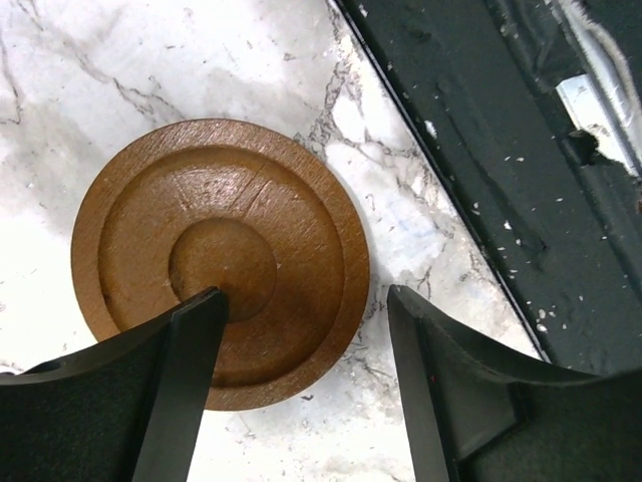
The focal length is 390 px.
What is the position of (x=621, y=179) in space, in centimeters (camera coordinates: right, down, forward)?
(11.3, -2.5, 14.8)

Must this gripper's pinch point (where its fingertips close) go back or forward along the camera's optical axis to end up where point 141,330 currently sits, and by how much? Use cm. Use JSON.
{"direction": "back", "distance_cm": 5.1}

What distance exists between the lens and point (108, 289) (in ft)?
0.486

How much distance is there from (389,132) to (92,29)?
11.3 centimetres

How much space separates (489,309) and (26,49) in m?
0.199

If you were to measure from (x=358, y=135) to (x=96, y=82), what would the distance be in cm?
9.8

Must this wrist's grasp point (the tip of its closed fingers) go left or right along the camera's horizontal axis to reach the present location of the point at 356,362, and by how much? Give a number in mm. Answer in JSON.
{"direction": "right", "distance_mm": 20}

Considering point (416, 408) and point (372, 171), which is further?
point (372, 171)

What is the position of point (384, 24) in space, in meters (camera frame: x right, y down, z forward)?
(0.021, -0.079, 0.140)

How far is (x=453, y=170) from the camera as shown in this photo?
0.488 ft

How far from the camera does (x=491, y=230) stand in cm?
15.2

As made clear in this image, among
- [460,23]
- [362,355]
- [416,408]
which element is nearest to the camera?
[416,408]

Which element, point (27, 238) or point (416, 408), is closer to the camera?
point (416, 408)

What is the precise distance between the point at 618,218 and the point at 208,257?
0.158 m

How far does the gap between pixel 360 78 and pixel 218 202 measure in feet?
0.224

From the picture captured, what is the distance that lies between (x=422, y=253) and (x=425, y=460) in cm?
7.6

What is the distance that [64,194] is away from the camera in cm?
14.9

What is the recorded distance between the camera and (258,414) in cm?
16.5

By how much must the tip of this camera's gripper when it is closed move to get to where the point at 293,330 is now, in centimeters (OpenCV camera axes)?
(-0.5, 1.4, 0.3)

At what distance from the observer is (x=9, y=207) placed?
15.0 cm

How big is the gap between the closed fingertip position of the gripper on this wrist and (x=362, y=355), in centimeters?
3.7

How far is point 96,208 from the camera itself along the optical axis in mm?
141

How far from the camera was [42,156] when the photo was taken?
14.7 cm

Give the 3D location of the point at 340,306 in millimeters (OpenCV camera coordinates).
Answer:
(6, 23, 150)

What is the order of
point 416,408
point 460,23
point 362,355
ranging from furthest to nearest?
1. point 362,355
2. point 460,23
3. point 416,408

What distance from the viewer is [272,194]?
0.143 m

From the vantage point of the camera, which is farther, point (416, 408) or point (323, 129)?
point (323, 129)
